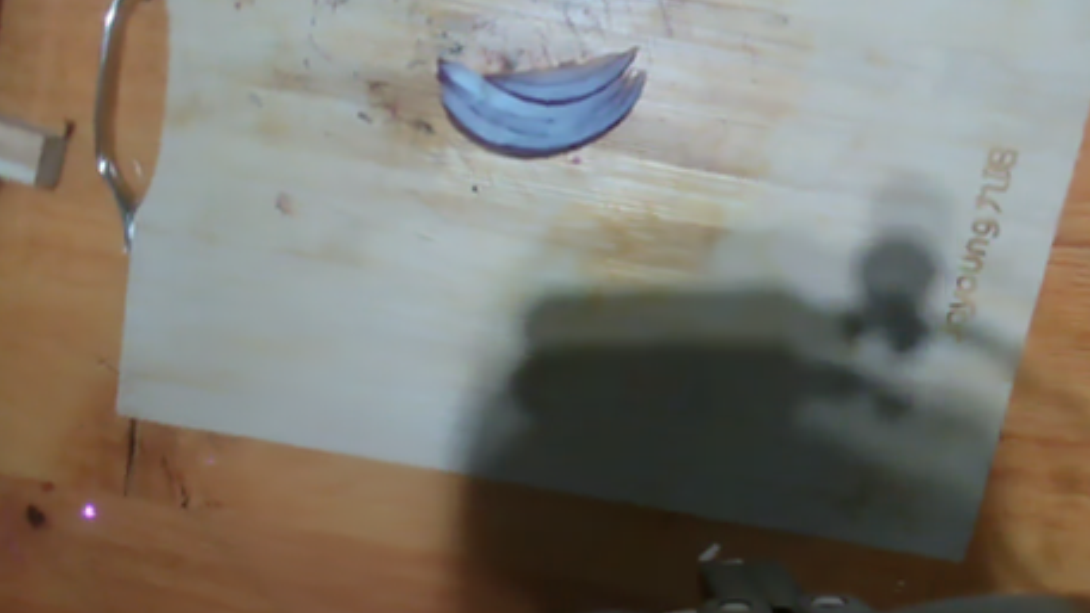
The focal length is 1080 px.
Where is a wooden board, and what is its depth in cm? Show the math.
Pixel: (561, 323)
Endpoints: (169, 84), (1050, 236)
Size in the image = √((1050 − 169)² + (236 − 84)²) = 894 px
Physical size ≈ 32.2 cm
Depth = focal length × physical size / size in the image = 1080 × 32.2 / 894 = 38.9 cm
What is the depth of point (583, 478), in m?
0.417
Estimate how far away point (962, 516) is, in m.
0.417
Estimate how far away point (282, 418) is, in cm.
41.6
